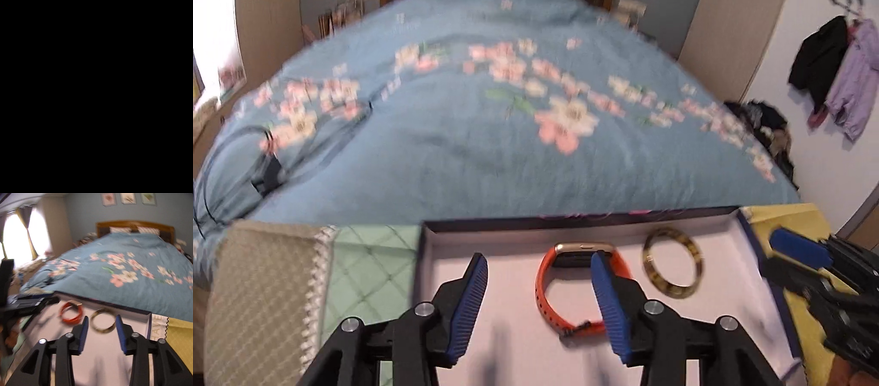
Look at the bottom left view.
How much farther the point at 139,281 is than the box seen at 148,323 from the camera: 258 millimetres.
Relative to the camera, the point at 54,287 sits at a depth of 520 millimetres.
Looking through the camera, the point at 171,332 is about 136 millimetres away.
